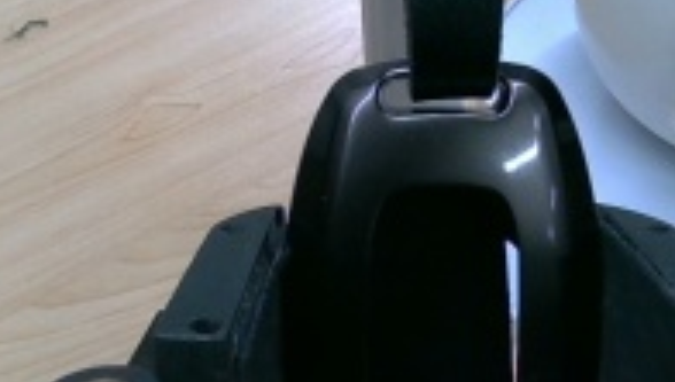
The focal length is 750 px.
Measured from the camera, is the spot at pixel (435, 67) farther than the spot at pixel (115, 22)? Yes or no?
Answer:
no
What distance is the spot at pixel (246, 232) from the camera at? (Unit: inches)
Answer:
3.7 in
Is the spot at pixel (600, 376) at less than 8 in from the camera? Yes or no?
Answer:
yes
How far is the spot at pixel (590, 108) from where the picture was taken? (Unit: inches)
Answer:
10.3 in
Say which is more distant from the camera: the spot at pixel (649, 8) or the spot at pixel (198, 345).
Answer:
the spot at pixel (649, 8)
